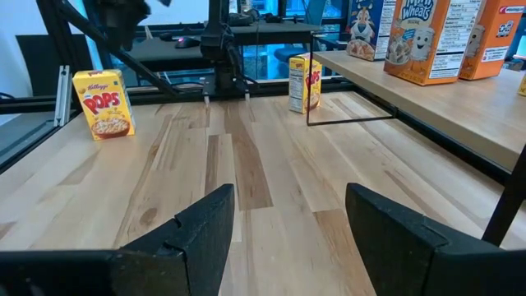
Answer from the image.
Suppose a half-photo thumbnail must include the part of the orange box near (485, 62). Which half, left or right, should it show?
Answer:
right
Would the blue cereal box near (371, 46) get closer to the centre if the camera's view shifted right?
Answer:
yes
